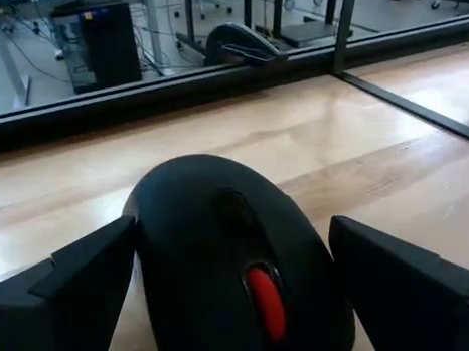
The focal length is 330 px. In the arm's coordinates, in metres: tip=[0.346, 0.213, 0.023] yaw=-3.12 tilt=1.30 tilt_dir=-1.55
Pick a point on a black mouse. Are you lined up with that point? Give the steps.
Black mouse: at (225, 244)
Going straight down, the gripper lands at: (234, 230)
Gap right in the image ≈ -0.004 m
Gap up in the image ≈ -0.015 m
Image right, in the arm's axes = (cos(yaw), sin(yaw)) = (cos(-3.12), sin(-3.12)) = (-1.000, -0.022)
Image up, in the arm's axes = (-sin(yaw), cos(yaw)) = (0.022, -1.000)
Move = gap right × image right + gap up × image up = -0.004 × (-1.000, -0.022) + (-0.015) × (0.022, -1.000) = (0.004, 0.015) m
New position = tip + move = (0.346, 0.213) + (0.004, 0.015) = (0.350, 0.228) m
Distance to move = √(0.004² + 0.015²) = 0.016 m
Lined up (within 0.02 m)? 0.016 < 0.02, so yes
